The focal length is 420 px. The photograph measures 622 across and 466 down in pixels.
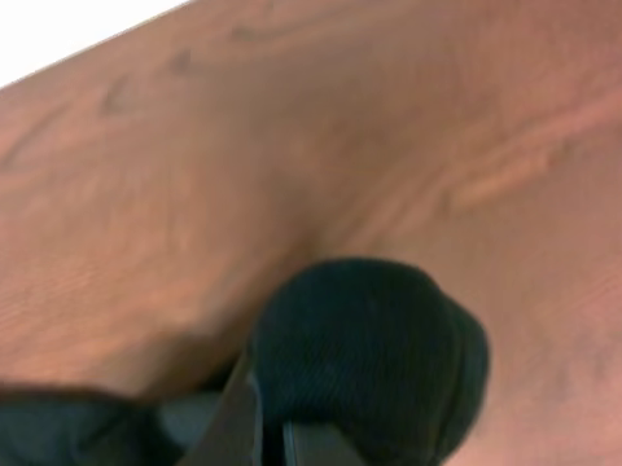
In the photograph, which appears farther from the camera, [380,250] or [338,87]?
[338,87]

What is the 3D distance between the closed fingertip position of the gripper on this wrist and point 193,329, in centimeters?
31.5

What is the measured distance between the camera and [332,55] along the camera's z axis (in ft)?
1.468

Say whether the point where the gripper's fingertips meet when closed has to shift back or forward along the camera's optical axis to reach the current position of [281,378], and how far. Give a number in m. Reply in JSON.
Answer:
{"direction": "back", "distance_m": 0.019}

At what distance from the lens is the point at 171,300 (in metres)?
0.394

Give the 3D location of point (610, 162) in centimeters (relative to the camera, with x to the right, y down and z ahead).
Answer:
(27.0, -6.4, 40.7)

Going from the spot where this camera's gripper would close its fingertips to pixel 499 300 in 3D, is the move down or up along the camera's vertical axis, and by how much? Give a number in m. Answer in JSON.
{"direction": "down", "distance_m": 0.025}

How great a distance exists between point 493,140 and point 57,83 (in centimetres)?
47.4

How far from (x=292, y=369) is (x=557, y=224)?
1.278 feet

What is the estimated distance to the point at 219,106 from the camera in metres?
0.440

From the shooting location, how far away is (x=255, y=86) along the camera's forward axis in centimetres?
44.3

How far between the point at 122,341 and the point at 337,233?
230 mm

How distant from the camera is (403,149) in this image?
41.9 centimetres

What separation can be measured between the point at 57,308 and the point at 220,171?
0.703ft

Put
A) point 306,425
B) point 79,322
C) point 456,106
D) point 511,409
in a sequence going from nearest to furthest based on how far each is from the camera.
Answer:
point 306,425
point 511,409
point 79,322
point 456,106

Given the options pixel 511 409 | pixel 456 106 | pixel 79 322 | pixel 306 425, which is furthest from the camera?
pixel 456 106

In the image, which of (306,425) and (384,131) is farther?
(384,131)

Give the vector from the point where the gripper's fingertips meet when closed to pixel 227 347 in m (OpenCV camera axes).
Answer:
(-0.068, 0.071, 0.287)

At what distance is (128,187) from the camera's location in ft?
1.390

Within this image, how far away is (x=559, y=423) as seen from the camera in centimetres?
35.8

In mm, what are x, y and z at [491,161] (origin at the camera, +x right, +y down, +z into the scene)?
(168, -68, 412)

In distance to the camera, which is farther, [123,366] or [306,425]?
[123,366]

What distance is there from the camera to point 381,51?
0.446 metres

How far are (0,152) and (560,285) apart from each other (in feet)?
1.914

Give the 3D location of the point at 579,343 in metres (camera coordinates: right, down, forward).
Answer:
(0.223, 0.092, 0.372)

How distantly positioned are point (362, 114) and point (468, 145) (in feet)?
0.347

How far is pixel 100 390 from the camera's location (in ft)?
1.239
